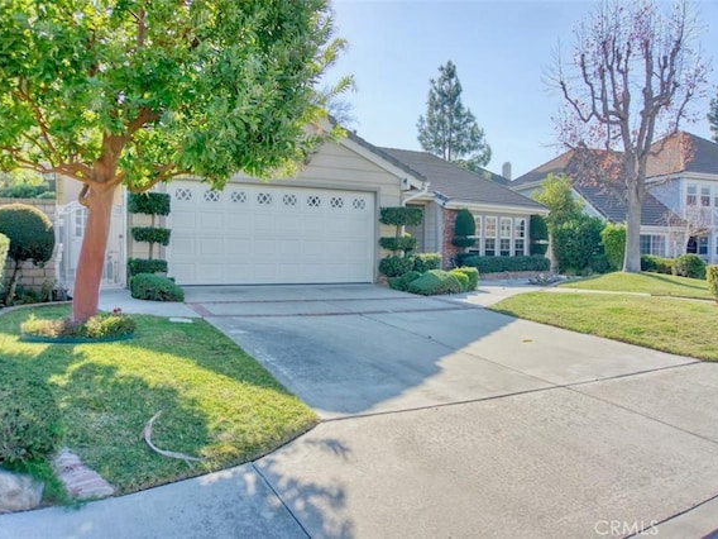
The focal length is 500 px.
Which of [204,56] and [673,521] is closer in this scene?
[673,521]

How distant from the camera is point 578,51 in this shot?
19.5 metres

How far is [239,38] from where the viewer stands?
5.76m

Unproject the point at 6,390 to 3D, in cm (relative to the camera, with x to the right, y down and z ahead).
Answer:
(-221, 76, 315)

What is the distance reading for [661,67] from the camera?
1854cm

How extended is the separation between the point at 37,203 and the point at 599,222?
21.6 m

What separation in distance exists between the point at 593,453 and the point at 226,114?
14.2 ft

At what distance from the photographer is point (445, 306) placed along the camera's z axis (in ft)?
35.2

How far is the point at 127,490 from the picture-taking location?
2.92 meters

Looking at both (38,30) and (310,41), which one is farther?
(310,41)

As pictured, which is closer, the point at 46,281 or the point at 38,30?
the point at 38,30

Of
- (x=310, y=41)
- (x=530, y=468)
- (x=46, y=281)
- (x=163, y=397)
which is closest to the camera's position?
(x=530, y=468)

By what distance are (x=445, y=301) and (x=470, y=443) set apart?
7705 mm

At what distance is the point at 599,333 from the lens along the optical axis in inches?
323

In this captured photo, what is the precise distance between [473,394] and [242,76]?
3.99 m

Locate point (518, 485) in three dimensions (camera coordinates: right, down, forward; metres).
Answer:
(1.03, 1.38, 3.24)

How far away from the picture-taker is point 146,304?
8.94m

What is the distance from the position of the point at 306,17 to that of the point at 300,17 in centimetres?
8

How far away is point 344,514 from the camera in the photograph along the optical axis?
2828 millimetres

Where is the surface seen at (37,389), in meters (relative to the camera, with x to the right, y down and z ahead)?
(-2.19, 0.81, 3.42)

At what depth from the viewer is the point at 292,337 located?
23.1 feet

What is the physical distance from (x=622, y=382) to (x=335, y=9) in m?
5.95

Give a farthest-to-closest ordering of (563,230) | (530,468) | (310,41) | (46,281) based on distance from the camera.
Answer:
(563,230) → (46,281) → (310,41) → (530,468)
